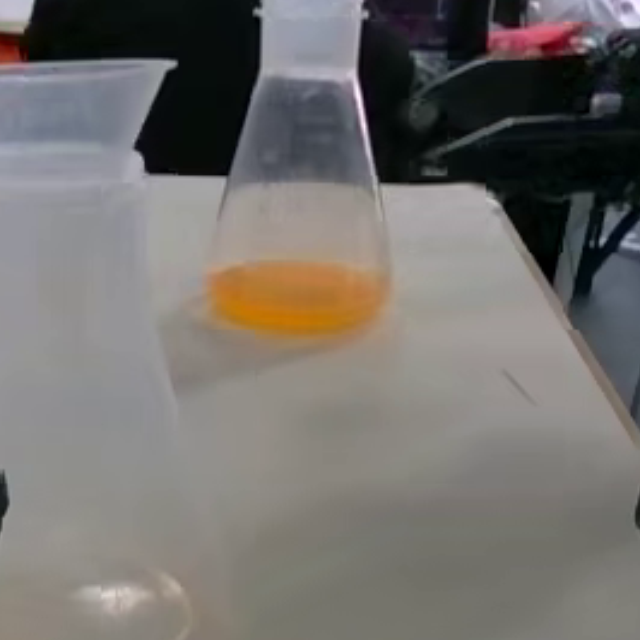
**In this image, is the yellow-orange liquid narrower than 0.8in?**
no

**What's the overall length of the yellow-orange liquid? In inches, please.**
It measures roughly 3.5in.

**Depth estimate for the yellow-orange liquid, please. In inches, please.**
I'd say 17.9in.

